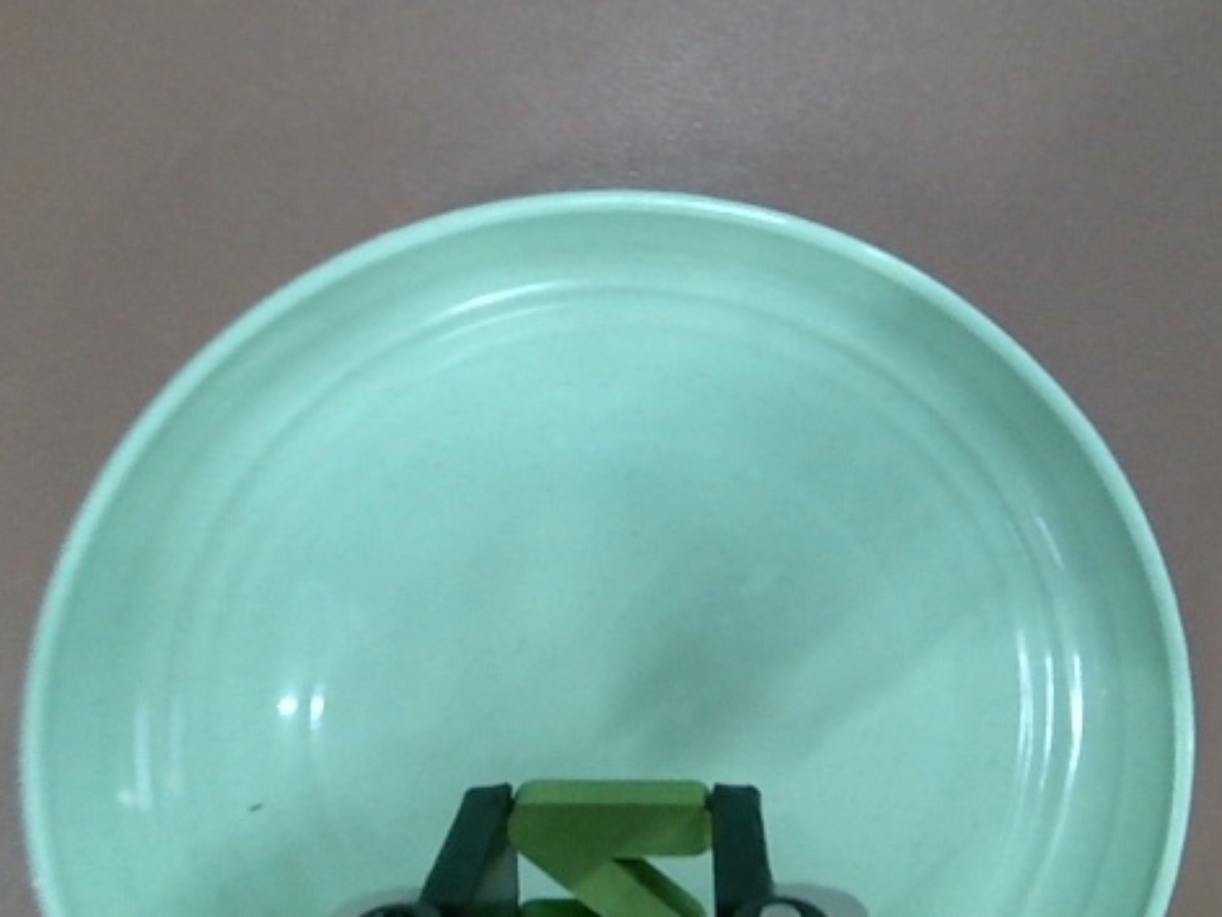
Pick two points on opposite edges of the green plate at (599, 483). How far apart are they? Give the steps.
True span ≈ 18.4 cm
Edges: (52, 584), (1173, 601)
Span in the image = √((1173 - 52)² + (601 - 584)²) = 1121 px
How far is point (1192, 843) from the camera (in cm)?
20.2
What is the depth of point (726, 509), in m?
0.19
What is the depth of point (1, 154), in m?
0.18
